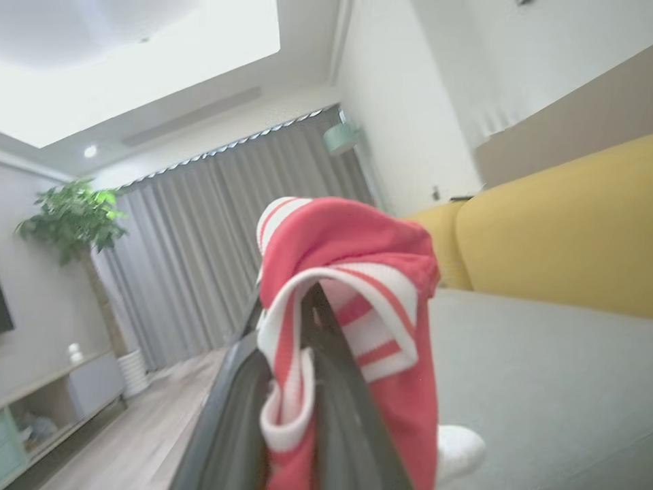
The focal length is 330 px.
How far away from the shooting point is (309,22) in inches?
102.77

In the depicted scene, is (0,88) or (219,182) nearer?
(0,88)

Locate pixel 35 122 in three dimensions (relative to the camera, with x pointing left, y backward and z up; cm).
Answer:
(227.5, -234.2, 97.2)

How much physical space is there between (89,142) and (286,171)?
1.970m

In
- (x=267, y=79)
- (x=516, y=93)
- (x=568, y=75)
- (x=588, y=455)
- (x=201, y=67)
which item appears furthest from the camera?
(x=267, y=79)

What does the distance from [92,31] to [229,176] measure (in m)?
1.846

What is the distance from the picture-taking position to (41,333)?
2.200 meters

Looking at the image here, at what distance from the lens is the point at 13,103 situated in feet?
6.781

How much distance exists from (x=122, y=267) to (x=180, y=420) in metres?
2.248

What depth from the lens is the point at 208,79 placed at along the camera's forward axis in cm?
284.9

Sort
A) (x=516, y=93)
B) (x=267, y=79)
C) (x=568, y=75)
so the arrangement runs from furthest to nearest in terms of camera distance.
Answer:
(x=267, y=79), (x=516, y=93), (x=568, y=75)

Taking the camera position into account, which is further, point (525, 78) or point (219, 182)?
point (219, 182)

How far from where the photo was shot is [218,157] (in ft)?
11.755

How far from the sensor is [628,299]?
804 millimetres

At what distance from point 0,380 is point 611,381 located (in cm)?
284.8

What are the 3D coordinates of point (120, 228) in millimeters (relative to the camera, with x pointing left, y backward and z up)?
(1831, -2771, 154)

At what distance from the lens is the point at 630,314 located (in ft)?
2.658

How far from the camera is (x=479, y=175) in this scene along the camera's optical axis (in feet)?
5.813

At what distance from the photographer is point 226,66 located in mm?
2663

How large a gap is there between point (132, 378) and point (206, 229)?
5.389 feet

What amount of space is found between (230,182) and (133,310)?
1782mm

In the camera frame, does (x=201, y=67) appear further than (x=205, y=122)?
No

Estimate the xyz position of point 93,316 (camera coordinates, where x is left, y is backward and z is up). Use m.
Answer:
(2.182, -2.839, -0.665)
